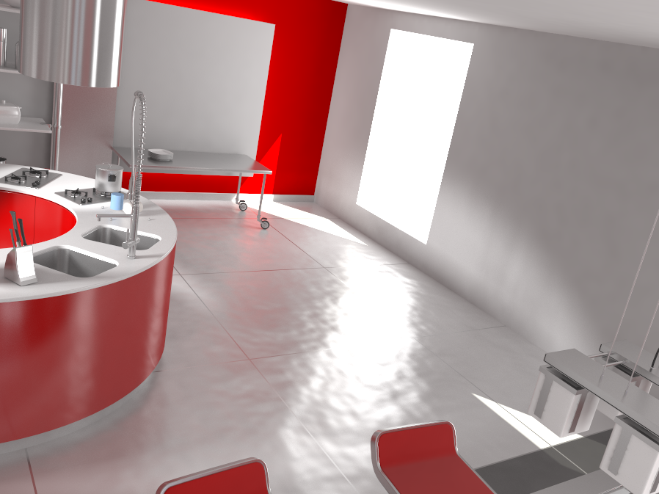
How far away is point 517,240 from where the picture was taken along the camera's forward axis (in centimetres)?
587

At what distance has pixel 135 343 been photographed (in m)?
3.75

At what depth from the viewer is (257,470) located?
90.3 inches

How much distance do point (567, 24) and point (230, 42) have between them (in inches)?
164

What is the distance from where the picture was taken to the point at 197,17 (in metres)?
6.93

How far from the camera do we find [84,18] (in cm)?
410

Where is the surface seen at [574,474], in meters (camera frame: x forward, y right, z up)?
(4.00, 1.52, -1.40)

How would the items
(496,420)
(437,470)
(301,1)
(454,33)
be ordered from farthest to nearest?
(301,1) > (454,33) > (496,420) > (437,470)

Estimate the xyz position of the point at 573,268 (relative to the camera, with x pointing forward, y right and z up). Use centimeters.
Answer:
(537, 203, -18)

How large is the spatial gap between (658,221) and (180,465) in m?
3.69

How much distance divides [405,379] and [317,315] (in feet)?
3.52

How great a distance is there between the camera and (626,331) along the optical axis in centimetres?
498

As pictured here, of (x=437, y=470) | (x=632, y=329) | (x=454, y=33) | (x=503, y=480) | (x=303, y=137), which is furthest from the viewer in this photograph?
(x=303, y=137)

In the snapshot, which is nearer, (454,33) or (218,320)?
(218,320)

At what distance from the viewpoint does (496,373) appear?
5.09m

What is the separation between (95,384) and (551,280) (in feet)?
12.4

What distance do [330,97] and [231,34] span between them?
5.69 ft

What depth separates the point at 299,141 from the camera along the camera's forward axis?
8.46 m

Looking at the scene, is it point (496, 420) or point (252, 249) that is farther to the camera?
point (252, 249)

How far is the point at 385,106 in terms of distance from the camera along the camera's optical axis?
7726mm

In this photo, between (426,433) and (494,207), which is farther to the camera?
(494,207)

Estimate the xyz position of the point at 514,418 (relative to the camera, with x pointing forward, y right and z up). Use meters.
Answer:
(4.50, 1.28, -1.19)

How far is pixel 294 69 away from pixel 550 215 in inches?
155
